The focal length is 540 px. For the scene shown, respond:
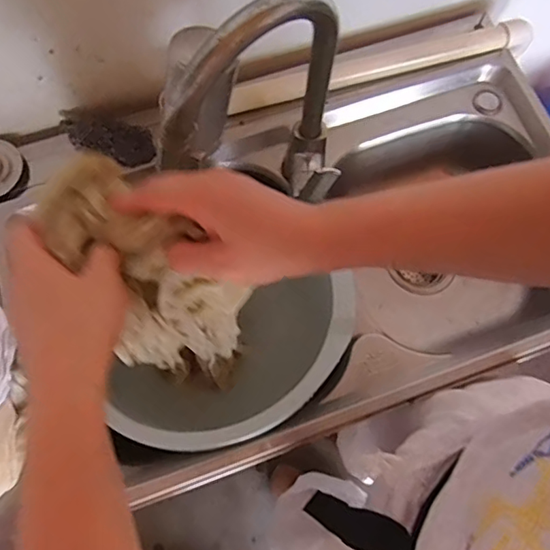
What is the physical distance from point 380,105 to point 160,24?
12.74 inches

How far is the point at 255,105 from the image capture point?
28.02 inches

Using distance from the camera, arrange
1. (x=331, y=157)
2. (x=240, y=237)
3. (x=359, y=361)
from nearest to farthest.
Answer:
(x=240, y=237) → (x=359, y=361) → (x=331, y=157)

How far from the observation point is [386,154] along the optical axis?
0.781m

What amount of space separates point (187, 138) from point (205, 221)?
121mm

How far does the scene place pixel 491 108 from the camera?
2.493ft

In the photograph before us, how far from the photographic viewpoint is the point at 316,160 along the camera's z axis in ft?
2.144

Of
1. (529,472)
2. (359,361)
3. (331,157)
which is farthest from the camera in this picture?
(331,157)

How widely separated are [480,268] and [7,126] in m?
0.614

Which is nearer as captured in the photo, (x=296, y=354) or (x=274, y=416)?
(x=274, y=416)

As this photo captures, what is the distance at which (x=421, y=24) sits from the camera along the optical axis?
2.474 feet

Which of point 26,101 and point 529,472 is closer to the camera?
point 529,472

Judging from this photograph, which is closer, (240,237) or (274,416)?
(240,237)

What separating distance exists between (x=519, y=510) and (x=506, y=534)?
14 mm

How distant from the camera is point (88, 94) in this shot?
2.213 feet

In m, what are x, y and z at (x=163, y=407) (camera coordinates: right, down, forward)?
(-0.151, 0.179, 0.740)

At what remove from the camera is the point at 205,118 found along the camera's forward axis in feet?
1.512

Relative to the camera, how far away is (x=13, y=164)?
69.1cm

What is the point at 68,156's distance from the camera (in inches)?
28.77

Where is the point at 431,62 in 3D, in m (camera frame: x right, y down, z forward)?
(0.220, -0.298, 0.751)

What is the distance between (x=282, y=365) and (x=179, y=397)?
154 millimetres

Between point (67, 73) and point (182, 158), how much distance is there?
297 millimetres

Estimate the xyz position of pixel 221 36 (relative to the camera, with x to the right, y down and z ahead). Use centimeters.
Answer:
(-3.7, -16.6, 36.8)
